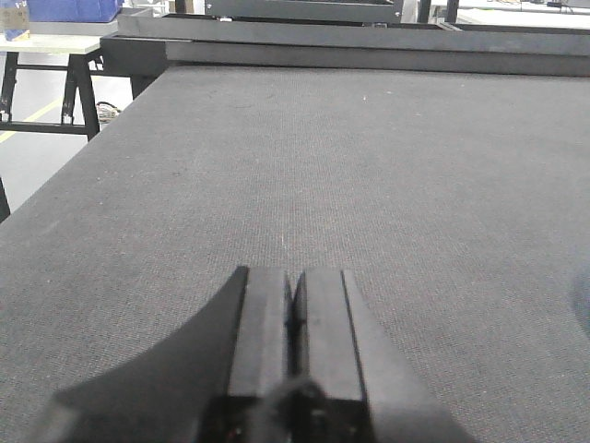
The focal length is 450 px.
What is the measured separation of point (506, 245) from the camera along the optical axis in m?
0.373

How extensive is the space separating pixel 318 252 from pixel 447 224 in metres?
0.118

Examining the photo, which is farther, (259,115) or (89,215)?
(259,115)

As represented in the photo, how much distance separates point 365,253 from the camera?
37.1 cm

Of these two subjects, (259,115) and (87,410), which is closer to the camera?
(87,410)

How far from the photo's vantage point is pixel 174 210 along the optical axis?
1.303 ft

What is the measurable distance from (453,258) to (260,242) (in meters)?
0.151

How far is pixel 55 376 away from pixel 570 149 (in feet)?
2.028

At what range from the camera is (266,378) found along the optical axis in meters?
0.074

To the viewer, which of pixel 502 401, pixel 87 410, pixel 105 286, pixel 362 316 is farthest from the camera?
pixel 105 286

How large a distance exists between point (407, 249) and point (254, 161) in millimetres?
211

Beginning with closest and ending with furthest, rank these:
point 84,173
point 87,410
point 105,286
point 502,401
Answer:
1. point 87,410
2. point 502,401
3. point 105,286
4. point 84,173

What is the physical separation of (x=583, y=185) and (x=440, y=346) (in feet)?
1.053

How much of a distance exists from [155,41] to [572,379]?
2.966 feet

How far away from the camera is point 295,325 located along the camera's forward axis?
94 millimetres

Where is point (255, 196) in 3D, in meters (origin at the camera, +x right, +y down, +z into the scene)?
(-0.027, -0.005, 0.431)

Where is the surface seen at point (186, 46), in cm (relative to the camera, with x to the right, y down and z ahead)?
(-19.7, -31.4, 93.1)

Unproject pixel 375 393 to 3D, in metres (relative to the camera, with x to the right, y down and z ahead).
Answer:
(0.014, 0.030, 0.072)

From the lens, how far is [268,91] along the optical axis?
78.0cm

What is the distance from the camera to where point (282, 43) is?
3.067 ft

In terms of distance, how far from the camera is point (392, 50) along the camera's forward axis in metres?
0.949

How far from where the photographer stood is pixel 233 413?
0.070 metres

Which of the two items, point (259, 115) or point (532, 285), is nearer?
point (532, 285)
